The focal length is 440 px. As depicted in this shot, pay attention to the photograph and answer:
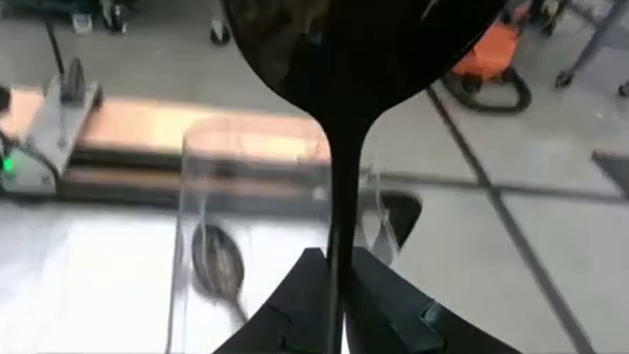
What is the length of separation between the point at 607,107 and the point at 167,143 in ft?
11.214

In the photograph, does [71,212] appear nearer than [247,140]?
Yes

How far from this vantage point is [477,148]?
7.685ft

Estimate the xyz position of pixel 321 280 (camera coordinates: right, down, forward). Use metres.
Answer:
(0.001, 0.020, 0.085)

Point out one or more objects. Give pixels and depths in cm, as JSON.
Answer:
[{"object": "black spoon", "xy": [362, 25], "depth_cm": 8.5}]

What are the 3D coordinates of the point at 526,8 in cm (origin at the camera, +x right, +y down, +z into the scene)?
(128.3, -102.0, 274.9)

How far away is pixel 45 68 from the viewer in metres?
1.922

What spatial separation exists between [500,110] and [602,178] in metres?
0.654

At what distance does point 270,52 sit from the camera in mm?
88

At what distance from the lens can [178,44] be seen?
2.361 metres

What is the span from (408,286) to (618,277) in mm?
2187

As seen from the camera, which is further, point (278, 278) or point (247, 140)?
point (247, 140)

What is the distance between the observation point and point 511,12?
2.700 meters

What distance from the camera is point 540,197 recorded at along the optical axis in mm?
2136

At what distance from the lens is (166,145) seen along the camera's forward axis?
492 mm

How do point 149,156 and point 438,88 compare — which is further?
point 438,88

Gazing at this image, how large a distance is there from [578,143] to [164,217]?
2789mm

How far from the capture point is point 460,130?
243.6 centimetres
